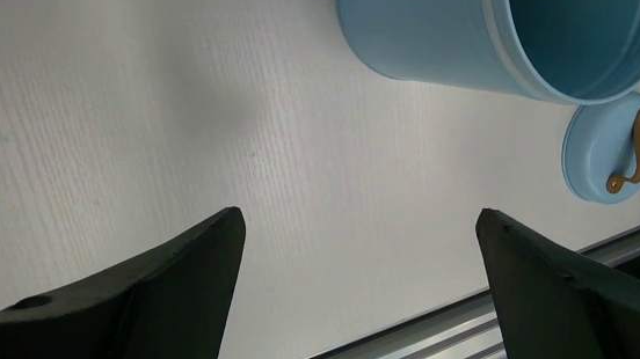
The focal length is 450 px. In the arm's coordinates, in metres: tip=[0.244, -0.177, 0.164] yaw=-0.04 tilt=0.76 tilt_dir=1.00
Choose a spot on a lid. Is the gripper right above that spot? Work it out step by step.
Lid: at (613, 138)
Going straight down, the gripper lands at: (260, 140)
Error right in the image ≈ 0.302 m
Error up in the image ≈ -0.014 m
Image right, in the arm's axes = (cos(yaw), sin(yaw)) = (cos(-0.04), sin(-0.04)) = (0.999, -0.040)
Image up, in the arm's axes = (-sin(yaw), cos(yaw)) = (0.040, 0.999)
Move = error right · image right + error up · image up = 0.302 · (0.999, -0.040) + (-0.014) · (0.040, 0.999) = (0.301, -0.026) m
Goal = tip + move = (0.244, -0.177) + (0.301, -0.026) = (0.545, -0.203) m
Distance to move = √(0.301² + (-0.026)²) = 0.302 m
Lined up (within 0.02 m)? 0.302 ≥ 0.02, so no
